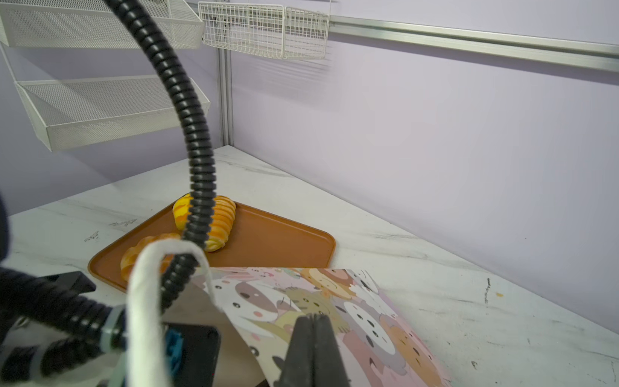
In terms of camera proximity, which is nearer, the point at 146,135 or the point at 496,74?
the point at 496,74

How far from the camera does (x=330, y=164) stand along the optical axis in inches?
28.07

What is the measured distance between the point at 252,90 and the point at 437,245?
67.3cm

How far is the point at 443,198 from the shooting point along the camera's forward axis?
1.837 feet

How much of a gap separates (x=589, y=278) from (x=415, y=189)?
12.82 inches

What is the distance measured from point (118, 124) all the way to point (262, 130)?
1.310 feet

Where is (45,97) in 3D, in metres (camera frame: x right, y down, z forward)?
(-0.538, -0.184, 0.507)

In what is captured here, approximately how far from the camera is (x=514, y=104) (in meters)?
0.432

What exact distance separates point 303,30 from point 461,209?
1.743 feet

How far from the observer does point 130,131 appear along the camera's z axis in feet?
1.822

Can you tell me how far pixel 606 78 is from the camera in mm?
359

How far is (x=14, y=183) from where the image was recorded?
547 millimetres

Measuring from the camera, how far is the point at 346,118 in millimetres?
634

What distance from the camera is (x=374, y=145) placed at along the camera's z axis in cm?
61.2

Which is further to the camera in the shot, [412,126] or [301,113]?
[301,113]

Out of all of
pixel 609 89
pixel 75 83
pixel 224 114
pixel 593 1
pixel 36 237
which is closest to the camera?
pixel 593 1

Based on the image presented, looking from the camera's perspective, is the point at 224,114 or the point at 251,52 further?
the point at 224,114

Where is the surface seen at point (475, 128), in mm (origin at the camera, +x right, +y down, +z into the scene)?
(318, -117, 479)

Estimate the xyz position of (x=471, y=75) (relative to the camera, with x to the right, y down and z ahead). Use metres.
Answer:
(0.296, -0.202, 0.452)

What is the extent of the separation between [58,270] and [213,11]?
2.079ft

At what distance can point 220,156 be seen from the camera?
821 mm

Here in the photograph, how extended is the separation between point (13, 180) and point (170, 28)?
1.497 ft

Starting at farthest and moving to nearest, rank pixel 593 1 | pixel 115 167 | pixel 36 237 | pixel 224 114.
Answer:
pixel 224 114 > pixel 115 167 > pixel 36 237 > pixel 593 1
